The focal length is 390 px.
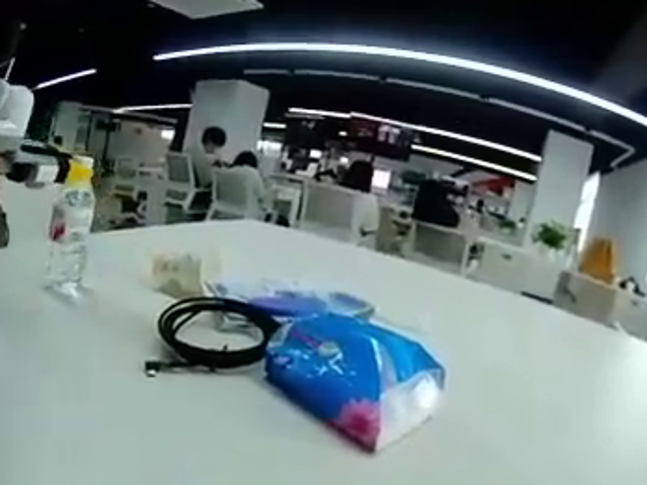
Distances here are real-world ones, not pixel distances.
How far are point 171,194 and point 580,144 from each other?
213.93 inches

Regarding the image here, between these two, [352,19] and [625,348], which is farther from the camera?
[352,19]

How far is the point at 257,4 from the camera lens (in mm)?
3843

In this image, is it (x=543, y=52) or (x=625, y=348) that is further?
(x=543, y=52)

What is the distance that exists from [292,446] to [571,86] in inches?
199.21

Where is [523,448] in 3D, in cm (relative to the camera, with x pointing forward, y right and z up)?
(29.9, 19.1, -18.7)

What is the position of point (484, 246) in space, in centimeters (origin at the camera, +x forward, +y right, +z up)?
(343.0, 147.2, 0.7)

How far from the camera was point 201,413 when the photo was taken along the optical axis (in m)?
0.28

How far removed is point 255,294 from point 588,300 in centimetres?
338.3

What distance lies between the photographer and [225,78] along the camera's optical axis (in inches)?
220.31

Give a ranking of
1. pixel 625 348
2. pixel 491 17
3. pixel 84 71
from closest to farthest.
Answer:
1. pixel 625 348
2. pixel 491 17
3. pixel 84 71

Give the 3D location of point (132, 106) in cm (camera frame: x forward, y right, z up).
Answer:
(546.7, -295.8, 227.6)

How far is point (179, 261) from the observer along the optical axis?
0.51 metres

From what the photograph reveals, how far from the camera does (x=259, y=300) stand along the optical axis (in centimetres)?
53.5

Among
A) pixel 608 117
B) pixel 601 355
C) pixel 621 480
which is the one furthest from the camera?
pixel 608 117

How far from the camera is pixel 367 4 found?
3.79 metres

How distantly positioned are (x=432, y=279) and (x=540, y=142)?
527.8cm

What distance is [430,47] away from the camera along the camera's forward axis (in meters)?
4.19

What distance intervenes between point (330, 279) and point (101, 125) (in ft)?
19.74

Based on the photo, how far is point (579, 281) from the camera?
2990 mm

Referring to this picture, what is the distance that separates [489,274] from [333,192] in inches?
64.43

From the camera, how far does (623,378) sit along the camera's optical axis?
52.6 cm

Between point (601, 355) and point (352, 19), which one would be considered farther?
point (352, 19)
